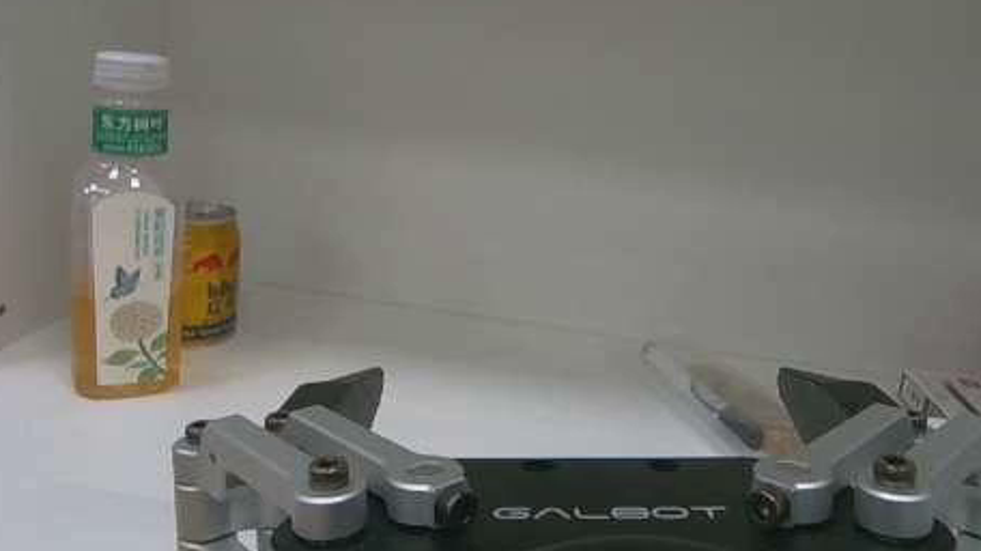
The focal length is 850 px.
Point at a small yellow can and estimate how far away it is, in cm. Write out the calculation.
Position in the image: (214, 227)
Edges: (208, 341), (213, 204)
Apparent size = sqrt((213 - 208)^2 + (341 - 204)^2) = 137 px
True size: about 9.7 cm
Distance = focal length * true size / apparent size = 850 * 9.7 / 137 = 60.2 cm
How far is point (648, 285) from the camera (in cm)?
69.4
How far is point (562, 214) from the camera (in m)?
0.69
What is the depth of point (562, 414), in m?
0.56
